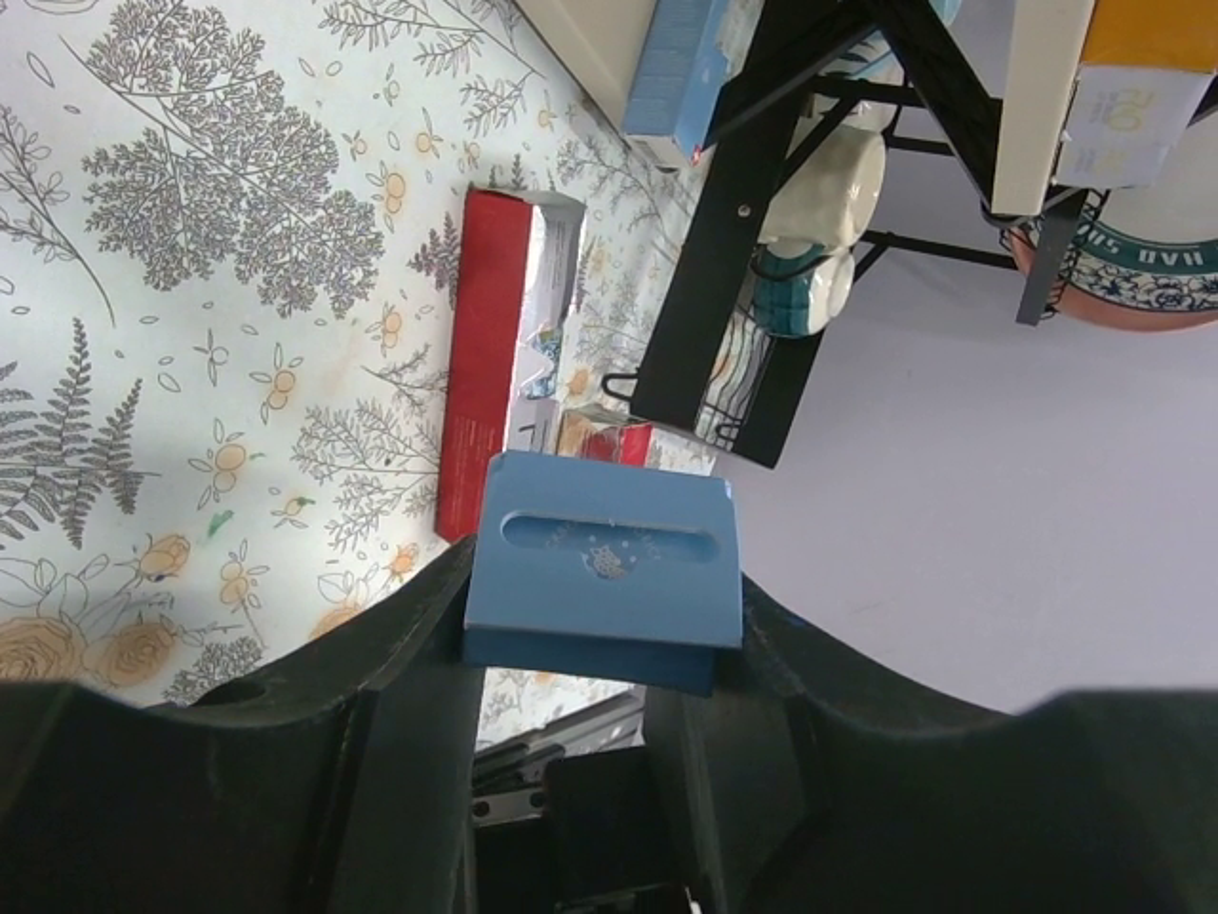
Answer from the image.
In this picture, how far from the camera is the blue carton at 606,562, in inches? Looks like 4.4 in.
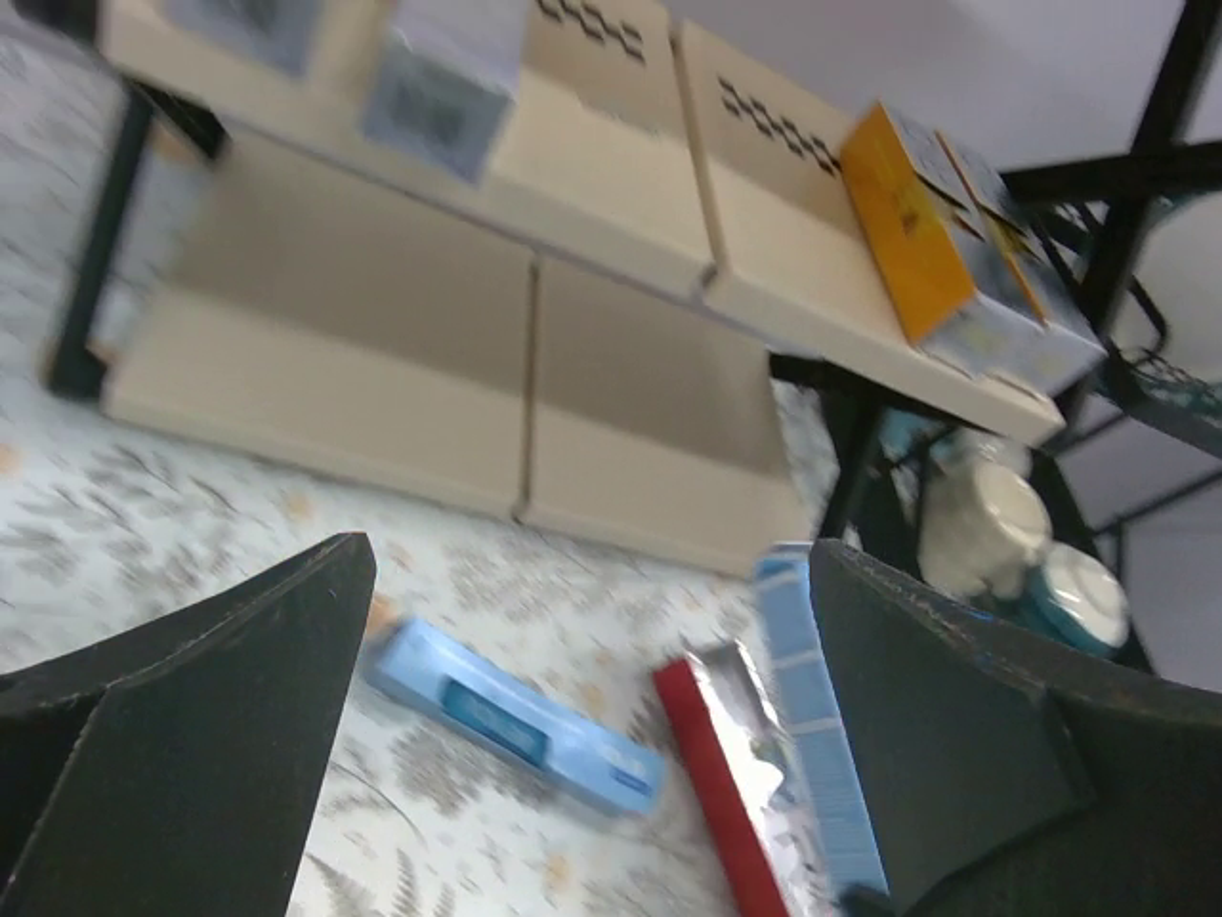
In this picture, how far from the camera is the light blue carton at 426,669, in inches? Looks like 14.4 in.
